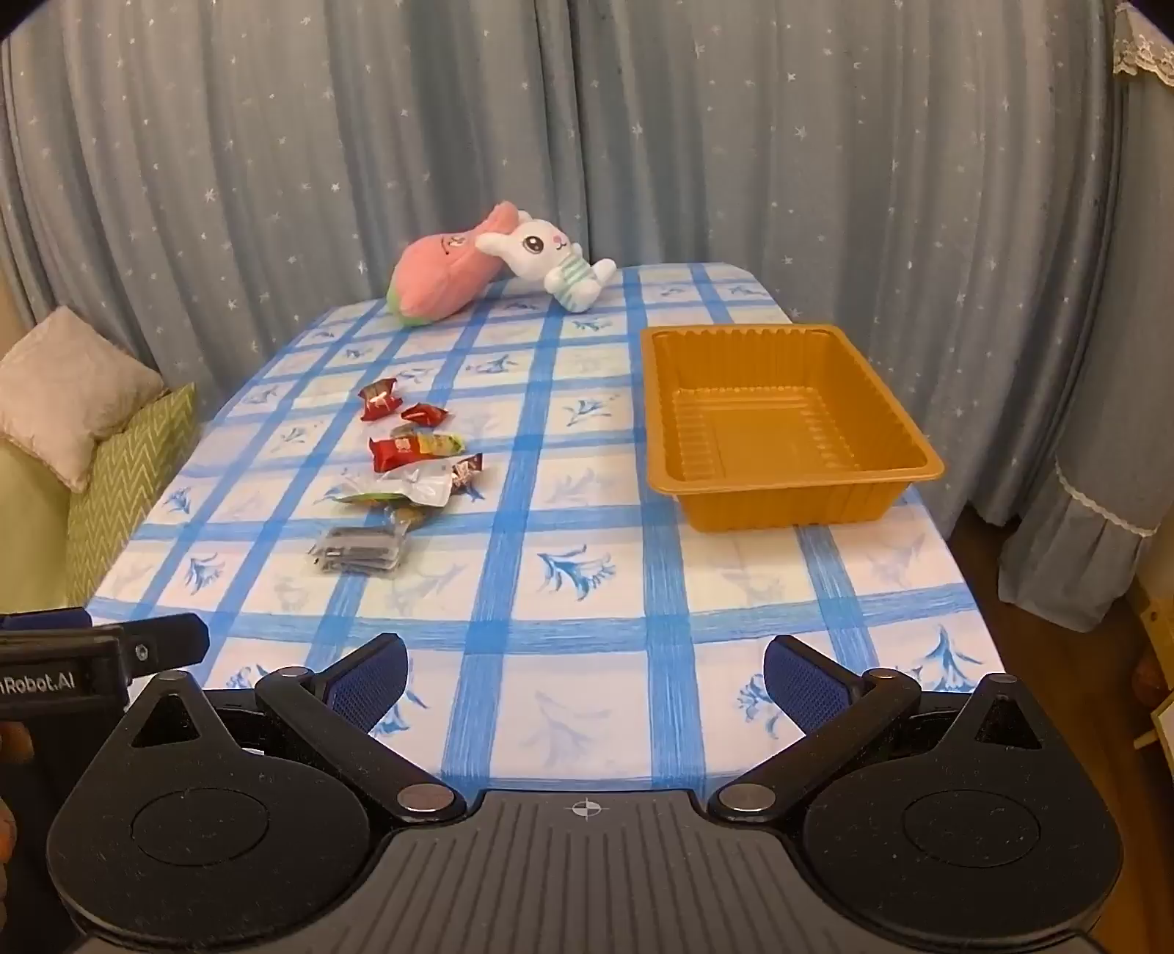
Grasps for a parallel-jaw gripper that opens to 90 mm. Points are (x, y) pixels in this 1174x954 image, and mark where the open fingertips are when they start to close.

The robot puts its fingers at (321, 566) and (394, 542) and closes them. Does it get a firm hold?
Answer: No

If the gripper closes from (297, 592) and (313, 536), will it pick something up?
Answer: No

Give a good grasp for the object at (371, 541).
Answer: [[350, 591], [374, 522]]

